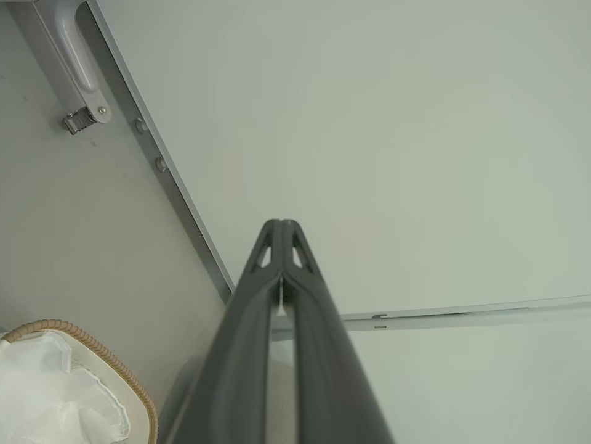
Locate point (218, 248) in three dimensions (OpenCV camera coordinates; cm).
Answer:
(-19.8, 6.8, 77.3)

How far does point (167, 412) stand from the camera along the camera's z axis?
0.613m

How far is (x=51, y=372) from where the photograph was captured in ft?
1.121

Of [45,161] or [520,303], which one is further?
[520,303]

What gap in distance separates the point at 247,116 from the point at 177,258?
381 millimetres

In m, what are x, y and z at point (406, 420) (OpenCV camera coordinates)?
(0.400, 0.716, 1.122)

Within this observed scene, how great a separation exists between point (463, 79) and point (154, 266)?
0.673 m

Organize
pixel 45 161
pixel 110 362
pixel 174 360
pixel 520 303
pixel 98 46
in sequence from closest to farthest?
pixel 110 362 < pixel 45 161 < pixel 98 46 < pixel 174 360 < pixel 520 303

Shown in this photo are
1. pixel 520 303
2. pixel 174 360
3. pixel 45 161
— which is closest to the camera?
pixel 45 161

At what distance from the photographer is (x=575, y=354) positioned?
821 millimetres

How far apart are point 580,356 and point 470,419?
436mm

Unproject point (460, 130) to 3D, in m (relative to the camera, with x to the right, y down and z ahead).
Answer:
(0.281, -0.156, 0.529)

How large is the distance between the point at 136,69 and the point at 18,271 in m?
0.395

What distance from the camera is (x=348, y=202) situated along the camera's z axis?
651mm

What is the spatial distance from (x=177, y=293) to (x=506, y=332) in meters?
0.837

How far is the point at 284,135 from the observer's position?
1.903 feet

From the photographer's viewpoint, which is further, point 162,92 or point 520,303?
point 520,303

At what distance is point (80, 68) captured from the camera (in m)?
0.431

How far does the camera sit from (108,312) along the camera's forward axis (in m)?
0.514

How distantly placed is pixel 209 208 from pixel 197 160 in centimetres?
12.1

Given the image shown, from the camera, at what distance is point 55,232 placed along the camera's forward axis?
1.443 ft

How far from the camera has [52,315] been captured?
419 mm

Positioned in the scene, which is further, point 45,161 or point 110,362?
point 45,161
